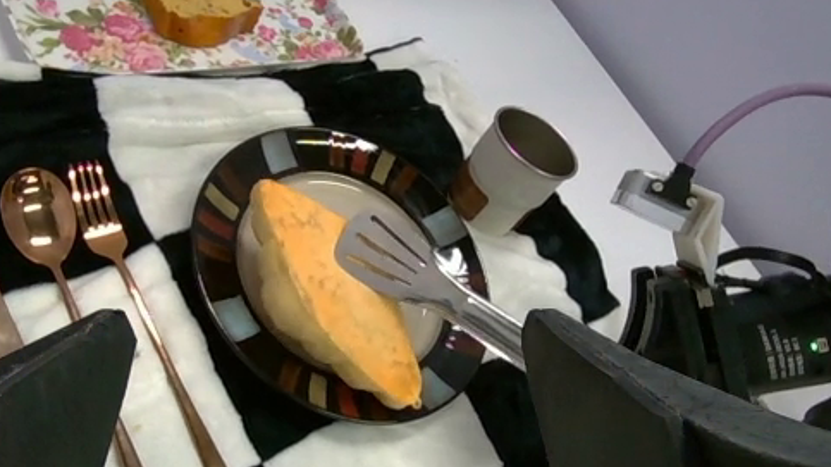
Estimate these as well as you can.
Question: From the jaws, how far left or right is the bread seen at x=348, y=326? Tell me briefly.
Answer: 0.5cm to the right or so.

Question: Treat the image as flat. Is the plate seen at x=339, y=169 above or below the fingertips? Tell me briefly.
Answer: In the image, the plate seen at x=339, y=169 is above the fingertips.

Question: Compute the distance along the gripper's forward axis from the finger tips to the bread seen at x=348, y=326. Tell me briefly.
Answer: Approx. 13.2cm.

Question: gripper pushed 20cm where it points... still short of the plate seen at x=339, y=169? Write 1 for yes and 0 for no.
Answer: 1

